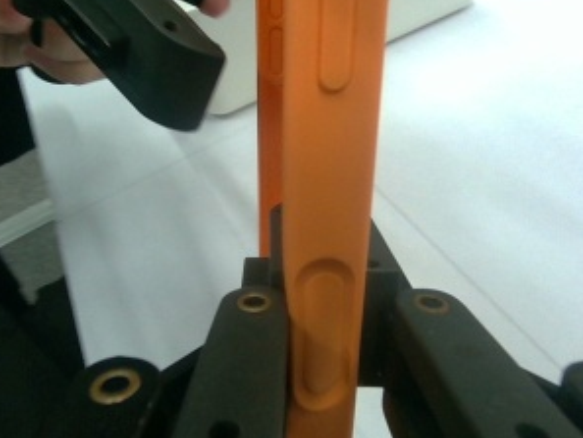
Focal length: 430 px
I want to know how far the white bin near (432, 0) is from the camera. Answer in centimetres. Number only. 35.2
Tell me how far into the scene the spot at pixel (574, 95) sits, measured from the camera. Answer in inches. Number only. 11.7
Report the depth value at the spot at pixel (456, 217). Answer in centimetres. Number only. 25.3
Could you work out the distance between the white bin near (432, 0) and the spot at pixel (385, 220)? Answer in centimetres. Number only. 21.2
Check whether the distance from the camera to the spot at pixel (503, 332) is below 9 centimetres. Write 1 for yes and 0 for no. 0
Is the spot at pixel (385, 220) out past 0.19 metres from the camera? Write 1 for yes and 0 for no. 1
